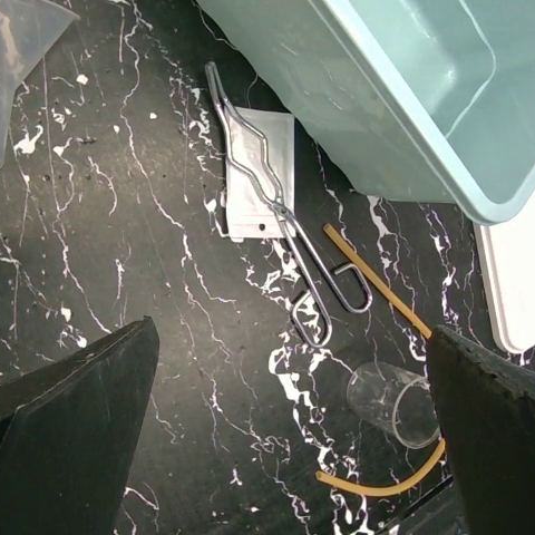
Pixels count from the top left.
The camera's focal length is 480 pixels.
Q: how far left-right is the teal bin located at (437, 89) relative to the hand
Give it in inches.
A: 5.3 in right
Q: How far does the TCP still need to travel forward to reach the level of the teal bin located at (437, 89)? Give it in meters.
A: ~0.332 m
